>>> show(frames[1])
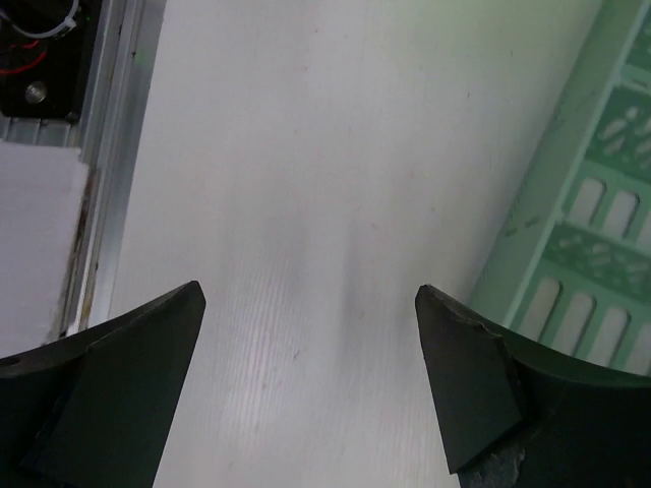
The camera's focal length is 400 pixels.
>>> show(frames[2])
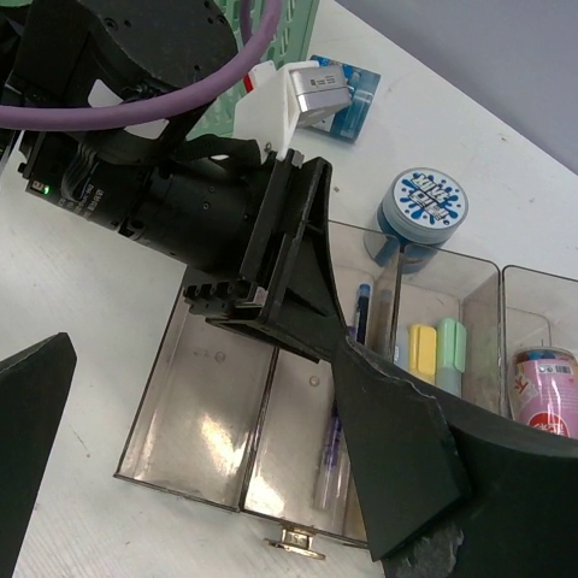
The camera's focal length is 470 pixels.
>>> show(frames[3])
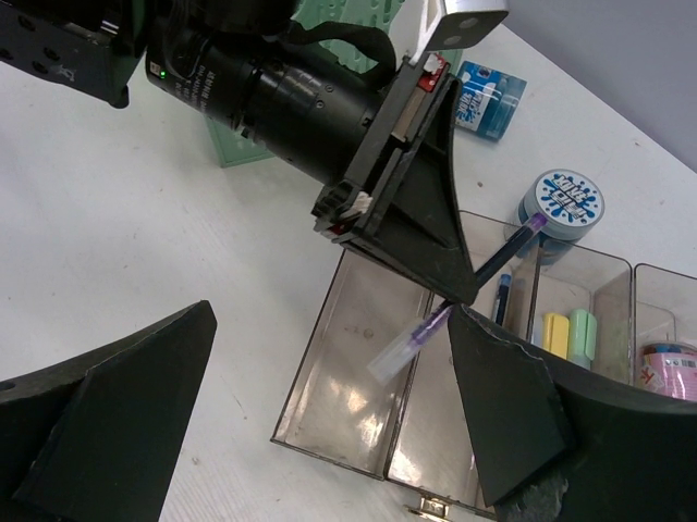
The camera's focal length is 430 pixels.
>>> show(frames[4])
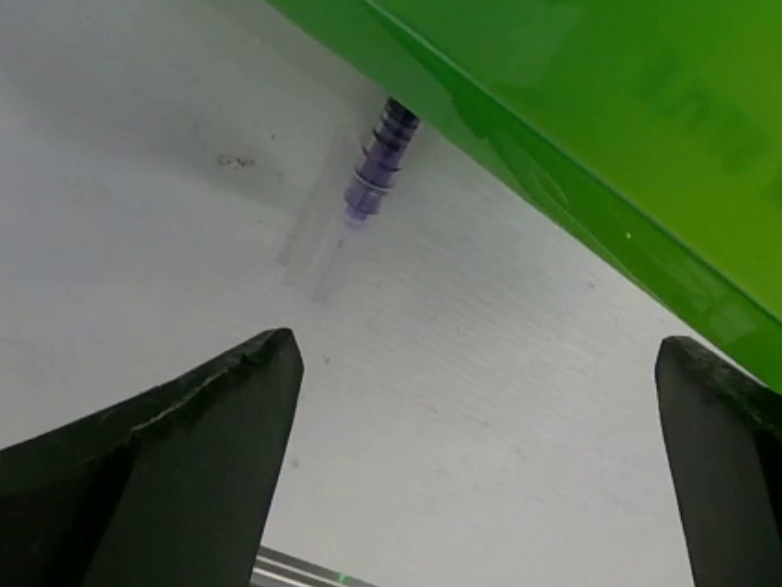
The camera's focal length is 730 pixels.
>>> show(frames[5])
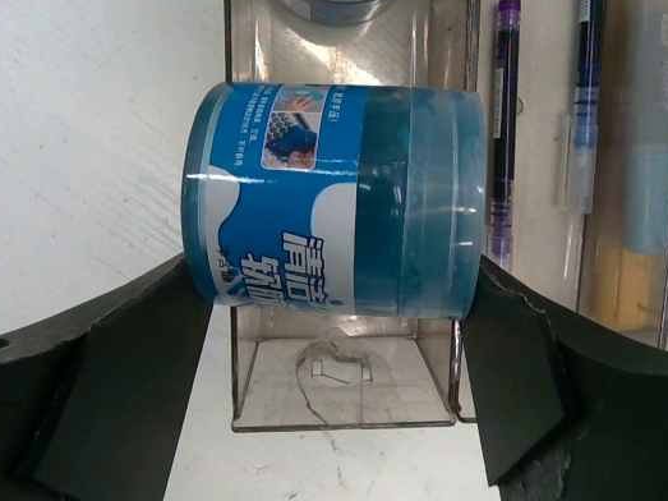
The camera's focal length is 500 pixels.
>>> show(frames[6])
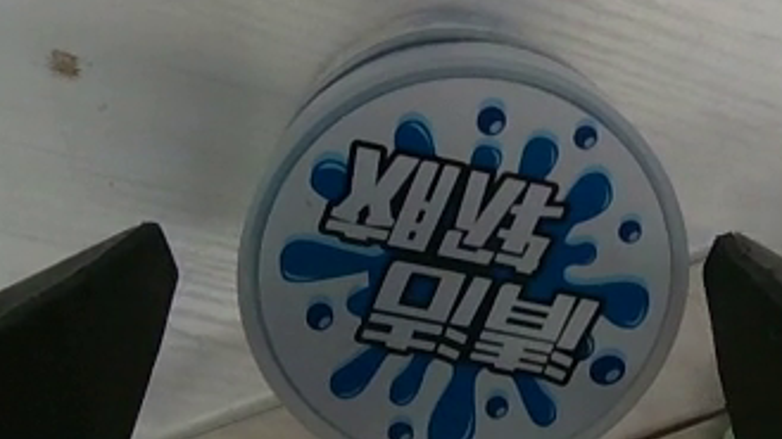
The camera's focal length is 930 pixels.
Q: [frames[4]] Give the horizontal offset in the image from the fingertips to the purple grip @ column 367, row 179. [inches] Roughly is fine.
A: 1 left
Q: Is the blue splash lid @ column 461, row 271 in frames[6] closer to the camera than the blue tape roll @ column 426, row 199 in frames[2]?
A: yes
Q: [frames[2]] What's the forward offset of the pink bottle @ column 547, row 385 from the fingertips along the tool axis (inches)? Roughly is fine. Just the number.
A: 3
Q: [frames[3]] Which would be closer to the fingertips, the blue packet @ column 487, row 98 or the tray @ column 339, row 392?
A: tray
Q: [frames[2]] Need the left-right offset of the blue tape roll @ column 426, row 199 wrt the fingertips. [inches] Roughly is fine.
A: 7 right
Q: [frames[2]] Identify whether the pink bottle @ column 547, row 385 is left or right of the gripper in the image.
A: right
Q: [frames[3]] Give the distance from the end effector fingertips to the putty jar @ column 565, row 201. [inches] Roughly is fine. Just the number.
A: 12
